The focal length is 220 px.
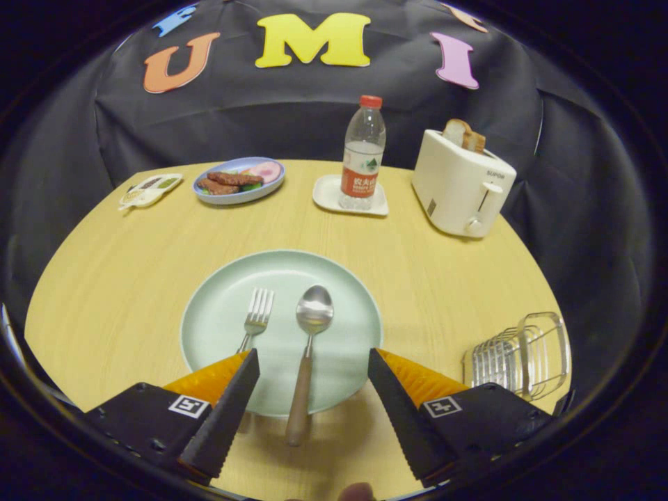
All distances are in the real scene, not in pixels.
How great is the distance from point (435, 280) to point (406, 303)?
65 millimetres

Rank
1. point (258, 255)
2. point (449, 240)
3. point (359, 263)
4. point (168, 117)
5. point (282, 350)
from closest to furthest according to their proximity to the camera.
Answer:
1. point (282, 350)
2. point (258, 255)
3. point (359, 263)
4. point (449, 240)
5. point (168, 117)

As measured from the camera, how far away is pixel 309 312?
0.22 m

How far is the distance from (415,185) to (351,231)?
23.7cm

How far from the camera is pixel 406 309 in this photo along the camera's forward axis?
9.59 inches

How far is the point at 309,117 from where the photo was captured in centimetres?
56.1

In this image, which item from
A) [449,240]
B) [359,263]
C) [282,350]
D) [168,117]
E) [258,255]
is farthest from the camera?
[168,117]

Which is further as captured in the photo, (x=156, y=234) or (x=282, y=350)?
(x=156, y=234)

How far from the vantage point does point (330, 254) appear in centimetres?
30.7

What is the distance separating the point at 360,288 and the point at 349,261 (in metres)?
0.07

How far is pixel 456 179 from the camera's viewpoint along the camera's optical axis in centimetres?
29.2

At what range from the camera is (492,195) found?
0.27m

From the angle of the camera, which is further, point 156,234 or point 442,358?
point 156,234

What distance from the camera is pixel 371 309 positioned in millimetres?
220

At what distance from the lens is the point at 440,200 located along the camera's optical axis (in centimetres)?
33.9

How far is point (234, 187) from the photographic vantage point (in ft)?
1.27

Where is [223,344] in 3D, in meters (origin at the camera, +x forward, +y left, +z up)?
(0.186, 0.109, -0.108)

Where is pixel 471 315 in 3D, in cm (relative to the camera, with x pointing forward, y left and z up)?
(23.7, -17.9, -9.4)

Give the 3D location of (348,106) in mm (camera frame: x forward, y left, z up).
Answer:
(536, -52, 494)

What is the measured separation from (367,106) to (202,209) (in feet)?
1.18

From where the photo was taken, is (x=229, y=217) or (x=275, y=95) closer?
(x=229, y=217)

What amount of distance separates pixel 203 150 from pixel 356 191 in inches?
23.88

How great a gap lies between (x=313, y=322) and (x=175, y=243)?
0.882 feet
